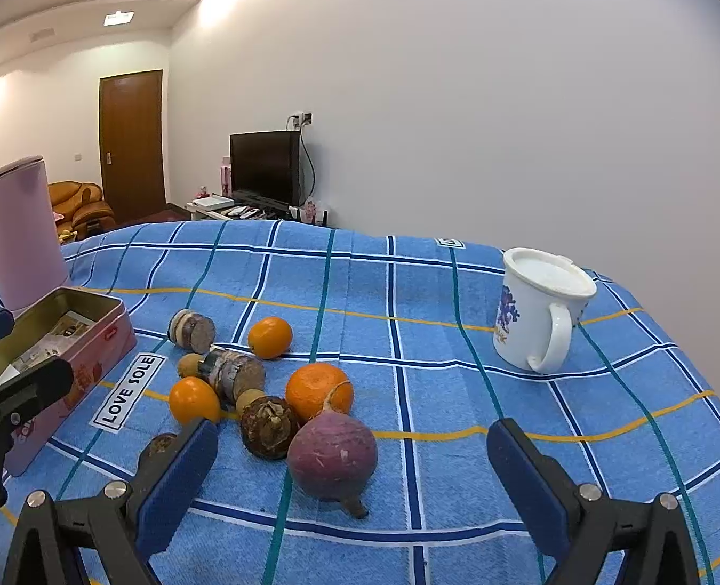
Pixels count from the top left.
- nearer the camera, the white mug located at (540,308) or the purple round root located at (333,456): the purple round root
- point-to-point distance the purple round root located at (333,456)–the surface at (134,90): 4.71 m
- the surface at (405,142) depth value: 1.36 m
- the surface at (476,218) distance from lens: 1.25 m
